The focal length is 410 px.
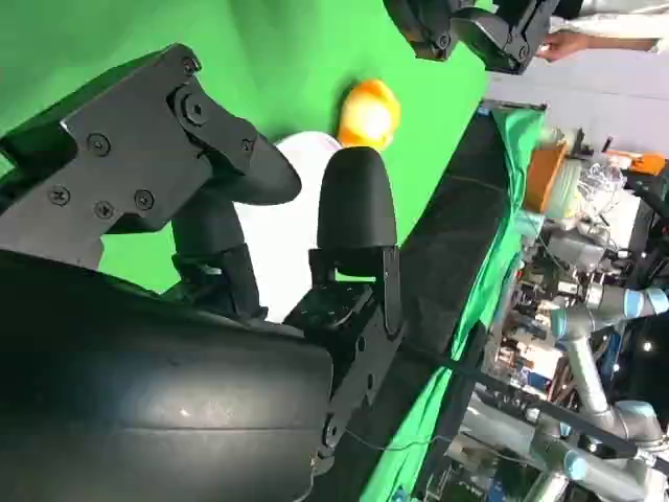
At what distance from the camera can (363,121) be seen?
360mm

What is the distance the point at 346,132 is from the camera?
36.8 centimetres

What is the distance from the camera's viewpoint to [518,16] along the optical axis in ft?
0.720

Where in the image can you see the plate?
(284, 246)
